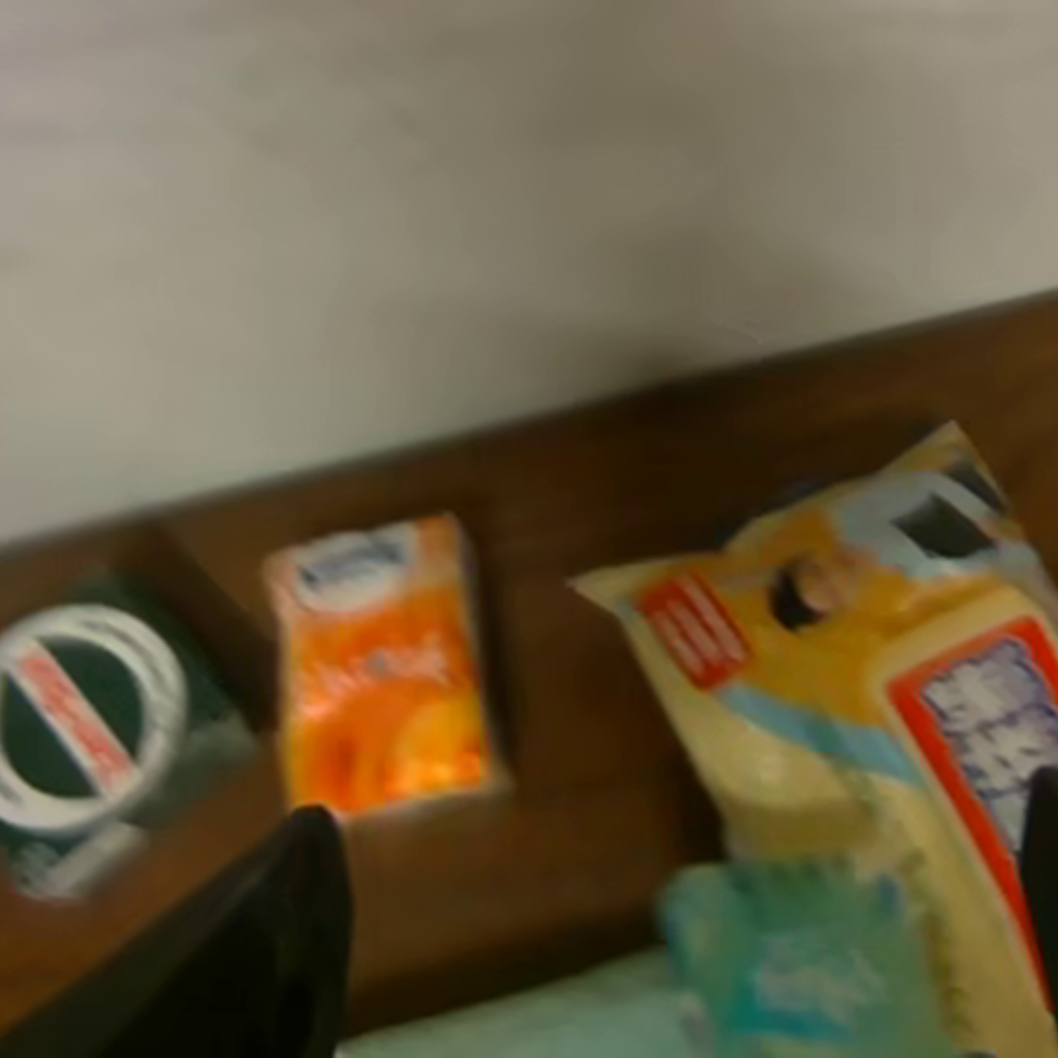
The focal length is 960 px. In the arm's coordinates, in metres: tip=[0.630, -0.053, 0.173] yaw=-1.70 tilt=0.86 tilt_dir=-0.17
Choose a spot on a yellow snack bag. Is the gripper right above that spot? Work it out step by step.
Yellow snack bag: pixel (880, 674)
Where the gripper would land: (634, 932)
Gap right in the picture ~ 0.056 m
Gap up in the picture ~ 0.054 m
Picture right, in the arm's axes = (cos(yaw), sin(yaw)) = (cos(-1.70), sin(-1.70)) = (-0.129, -0.992)
Picture up, in the arm's axes = (-sin(yaw), cos(yaw)) = (0.992, -0.129)
Move = gap right * picture right + gap up * picture up = 0.056 * (-0.129, -0.992) + 0.054 * (0.992, -0.129) = (0.046, -0.063) m
New position = tip + move = (0.630, -0.053) + (0.046, -0.063) = (0.676, -0.116) m
Distance to move = sqrt(0.046**2 + (-0.063)**2) = 0.078 m
Lined up (within 0.02 m)? 0.078 >= 0.02, so no
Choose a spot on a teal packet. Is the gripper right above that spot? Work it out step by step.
Teal packet: pixel (83, 730)
Where the gripper would land: (634, 932)
Gap right in the picture ~ -0.141 m
Gap up in the picture ~ 0.045 m
Picture right, in the arm's axes = (cos(yaw), sin(yaw)) = (cos(-1.70), sin(-1.70)) = (-0.129, -0.992)
Picture up, in the arm's axes = (-sin(yaw), cos(yaw)) = (0.992, -0.129)
Move = gap right * picture right + gap up * picture up = -0.141 * (-0.129, -0.992) + 0.045 * (0.992, -0.129) = (0.063, 0.134) m
New position = tip + move = (0.630, -0.053) + (0.063, 0.134) = (0.693, 0.081) m
Distance to move = sqrt(0.063**2 + 0.134**2) = 0.148 m
Lined up (within 0.02 m)? 0.148 >= 0.02, so no
